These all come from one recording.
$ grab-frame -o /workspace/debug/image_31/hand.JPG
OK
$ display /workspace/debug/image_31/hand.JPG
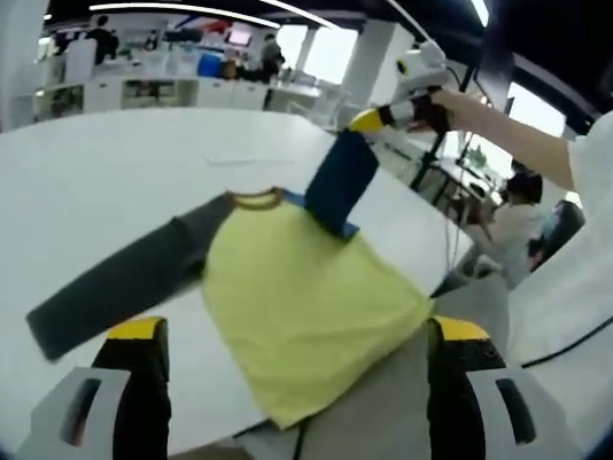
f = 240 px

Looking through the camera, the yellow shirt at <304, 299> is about 36.0 cm away.
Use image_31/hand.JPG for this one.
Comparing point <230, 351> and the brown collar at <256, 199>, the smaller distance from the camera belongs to point <230, 351>.
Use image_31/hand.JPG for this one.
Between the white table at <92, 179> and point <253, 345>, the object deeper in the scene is the white table at <92, 179>.
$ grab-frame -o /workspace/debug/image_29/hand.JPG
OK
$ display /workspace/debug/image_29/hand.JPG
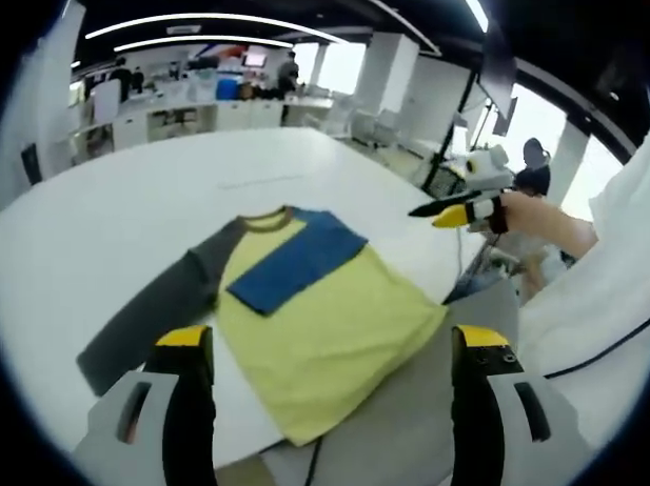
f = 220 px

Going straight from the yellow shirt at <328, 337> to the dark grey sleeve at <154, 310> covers 28.2 cm.
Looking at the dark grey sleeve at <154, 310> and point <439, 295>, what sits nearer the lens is the dark grey sleeve at <154, 310>.
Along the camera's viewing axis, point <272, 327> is 31.2 cm out.
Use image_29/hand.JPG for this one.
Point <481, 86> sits 47.8 cm from the camera.
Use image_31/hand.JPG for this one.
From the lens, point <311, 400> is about 23.8 cm away.
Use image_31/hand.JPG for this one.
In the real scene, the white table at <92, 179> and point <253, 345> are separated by 50.6 cm, point to point.
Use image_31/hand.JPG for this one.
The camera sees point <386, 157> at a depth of 428.6 cm.
